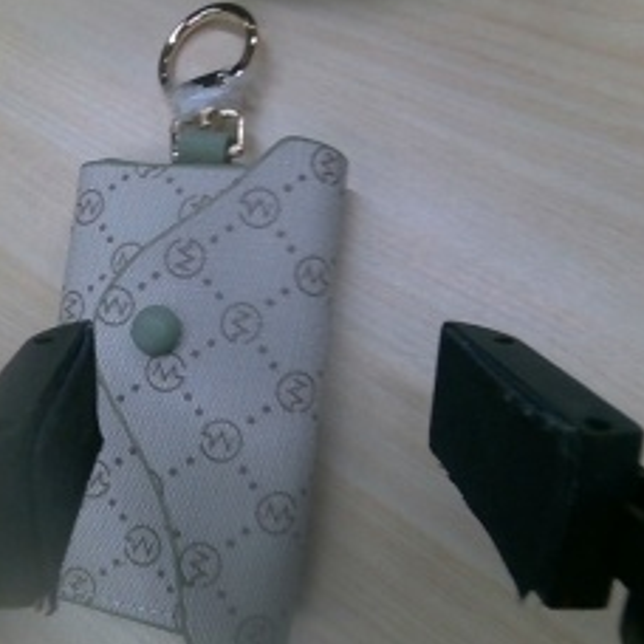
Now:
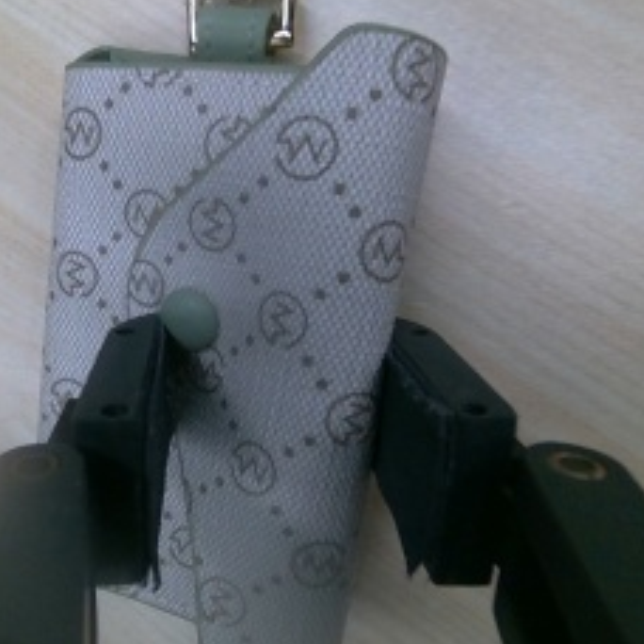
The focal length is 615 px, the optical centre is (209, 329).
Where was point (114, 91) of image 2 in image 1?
[117, 180]
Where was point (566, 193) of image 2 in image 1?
[443, 251]
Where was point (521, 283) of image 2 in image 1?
[418, 317]
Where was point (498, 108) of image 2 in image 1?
[391, 195]
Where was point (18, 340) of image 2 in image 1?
hidden
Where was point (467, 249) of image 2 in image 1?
[377, 293]
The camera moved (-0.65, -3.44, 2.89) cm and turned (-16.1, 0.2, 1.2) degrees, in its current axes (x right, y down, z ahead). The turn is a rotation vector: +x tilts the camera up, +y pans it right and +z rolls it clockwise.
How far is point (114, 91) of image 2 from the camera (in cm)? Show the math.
Same point in image 1: (117, 180)
Lens distortion: small
Corrected for the turn = (117, 180) rotated by (16.1, -0.2, -1.2) degrees = (98, -20)
Parallax in y = -20 - 91 = -111 px
Pixels from centre = -20 - 329 = -349 px
Depth = (focal length × move down - pixels from centre × move ahead) / parallax = (615 × (-3.44) - (-349) × 2.89) / (-111) = (-2115.6 - (-1008.61)) / (-111) = -1106.99 / (-111) = 10.0 cm
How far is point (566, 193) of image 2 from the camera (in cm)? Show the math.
Same point in image 1: (443, 251)
Lens distortion: small
Corrected for the turn = (443, 251) rotated by (16.1, -0.2, -1.2) degrees = (456, 59)
Parallax in y = 59 - 193 = -134 px
Pixels from centre = 59 - 329 = -270 px
Depth = (focal length × move down - pixels from centre × move ahead) / parallax = (615 × (-3.44) - (-270) × 2.89) / (-134) = (-2115.6 - (-780.3)) / (-134) = -1335.3 / (-134) = 10.0 cm
